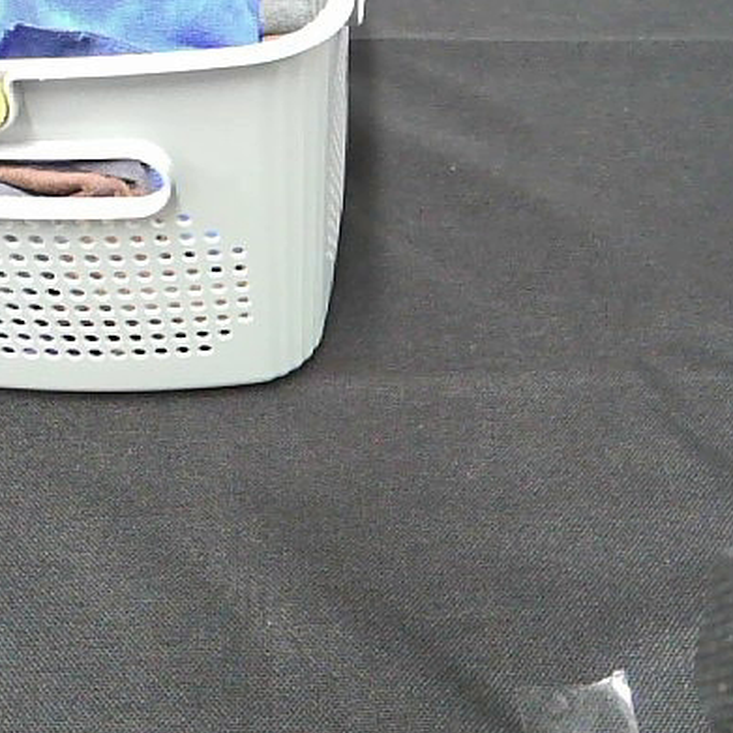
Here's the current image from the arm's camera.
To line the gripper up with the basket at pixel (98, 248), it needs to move 9 cm to the left.
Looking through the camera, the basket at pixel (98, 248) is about 38 cm away.
